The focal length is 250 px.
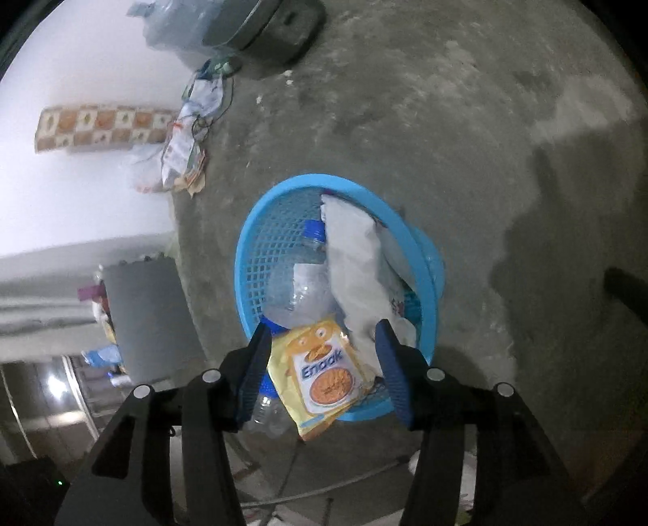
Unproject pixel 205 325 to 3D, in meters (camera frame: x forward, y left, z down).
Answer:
(0.967, 0.491, 0.250)

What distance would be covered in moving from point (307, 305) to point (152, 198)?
1.22 metres

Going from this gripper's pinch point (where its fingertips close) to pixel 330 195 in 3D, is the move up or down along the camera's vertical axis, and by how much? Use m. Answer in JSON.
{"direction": "up", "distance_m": 0.099}

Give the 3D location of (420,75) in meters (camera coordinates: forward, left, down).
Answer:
(0.304, -0.169, -0.325)

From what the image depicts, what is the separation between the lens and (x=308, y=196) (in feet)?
0.80

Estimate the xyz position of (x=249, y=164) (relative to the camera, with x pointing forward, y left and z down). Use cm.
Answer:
(61.8, 19.5, -27.7)

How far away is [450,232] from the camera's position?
0.34 m

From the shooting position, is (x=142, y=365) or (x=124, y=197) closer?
(x=142, y=365)

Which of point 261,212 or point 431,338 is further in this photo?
point 261,212

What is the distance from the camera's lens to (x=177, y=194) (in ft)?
3.35

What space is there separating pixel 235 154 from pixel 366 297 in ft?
2.19

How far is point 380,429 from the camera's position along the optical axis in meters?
0.47

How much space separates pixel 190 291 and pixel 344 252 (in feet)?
3.45

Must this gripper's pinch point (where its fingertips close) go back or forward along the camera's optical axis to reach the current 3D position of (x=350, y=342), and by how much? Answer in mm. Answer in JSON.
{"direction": "forward", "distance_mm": 72}

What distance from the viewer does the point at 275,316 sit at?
217mm

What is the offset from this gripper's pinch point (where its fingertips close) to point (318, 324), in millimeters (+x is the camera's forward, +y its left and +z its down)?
(78, 3, 12)

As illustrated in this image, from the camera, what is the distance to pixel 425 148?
1.096 feet

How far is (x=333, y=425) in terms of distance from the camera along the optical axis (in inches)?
22.53

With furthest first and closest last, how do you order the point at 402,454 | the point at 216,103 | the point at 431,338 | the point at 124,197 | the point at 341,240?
the point at 124,197
the point at 216,103
the point at 402,454
the point at 341,240
the point at 431,338

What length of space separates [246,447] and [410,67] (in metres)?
1.58

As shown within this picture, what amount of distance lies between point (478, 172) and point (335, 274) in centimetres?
27.4

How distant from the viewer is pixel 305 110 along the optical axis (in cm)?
47.2

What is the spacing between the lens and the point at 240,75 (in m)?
0.61

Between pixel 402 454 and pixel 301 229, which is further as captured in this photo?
pixel 402 454

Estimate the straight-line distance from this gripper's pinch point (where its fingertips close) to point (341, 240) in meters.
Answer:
0.09

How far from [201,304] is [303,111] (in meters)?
0.84

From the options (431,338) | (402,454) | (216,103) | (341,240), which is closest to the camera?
(431,338)
